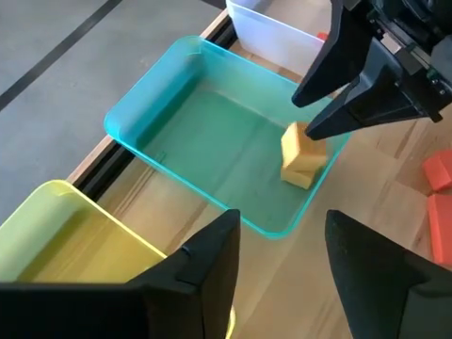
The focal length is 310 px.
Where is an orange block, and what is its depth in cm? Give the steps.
Position in the image: (302, 155)
Edges: (304, 122), (304, 171)
Size in the image = 171 − 122 = 49 px
Actual size ≈ 4.2 cm
Distance = focal length × actual size / size in the image = 310 × 4.2 / 49 = 26.6 cm
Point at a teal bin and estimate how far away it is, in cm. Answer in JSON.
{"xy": [174, 113], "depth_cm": 33.0}
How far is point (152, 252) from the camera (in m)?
0.275
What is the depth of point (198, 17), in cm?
158.5
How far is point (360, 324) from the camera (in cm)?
8.0
